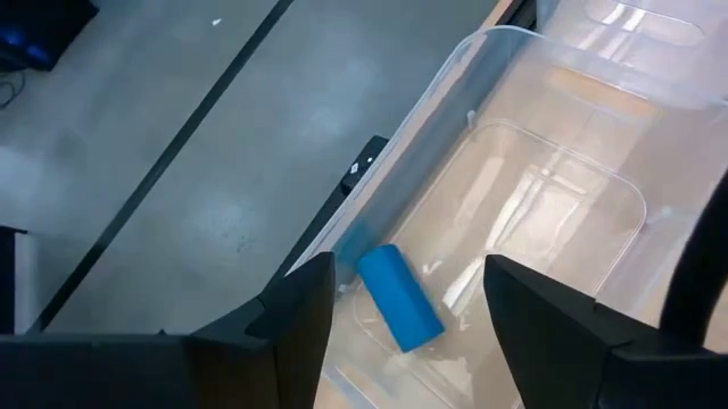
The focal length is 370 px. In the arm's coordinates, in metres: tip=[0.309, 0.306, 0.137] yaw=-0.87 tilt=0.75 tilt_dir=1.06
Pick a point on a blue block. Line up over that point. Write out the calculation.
Blue block: pixel (399, 298)
Spot straight below the gripper: (454, 308)
Error right in the picture ≈ -0.028 m
Error up in the picture ≈ 0.004 m
Picture right, in the arm's axes = (cos(yaw), sin(yaw)) = (cos(-0.87), sin(-0.87)) = (0.645, -0.764)
Picture up, in the arm's axes = (-sin(yaw), cos(yaw)) = (0.764, 0.645)
Move = error right * picture right + error up * picture up = -0.028 * (0.645, -0.764) + 0.004 * (0.764, 0.645) = (-0.015, 0.024) m
Goal = tip + move = (0.309, 0.306) + (-0.015, 0.024) = (0.294, 0.330) m
Length of the move = sqrt((-0.015)^2 + 0.024^2) = 0.028 m
Lined up to begin with (within 0.02 m)? 0.028 >= 0.02, so no
